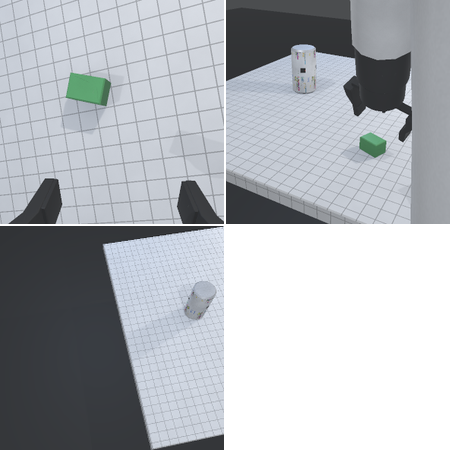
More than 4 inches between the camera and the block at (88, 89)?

Yes

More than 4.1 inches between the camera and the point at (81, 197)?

Yes

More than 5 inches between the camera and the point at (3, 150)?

Yes

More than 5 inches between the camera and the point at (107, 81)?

Yes

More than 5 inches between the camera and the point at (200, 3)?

Yes

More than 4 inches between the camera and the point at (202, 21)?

Yes

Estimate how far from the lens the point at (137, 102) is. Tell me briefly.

Relative to the camera, the point at (137, 102) sits at a depth of 8.9 inches.

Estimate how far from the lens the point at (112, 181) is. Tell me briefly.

The depth of the point at (112, 181) is 9.0 inches.

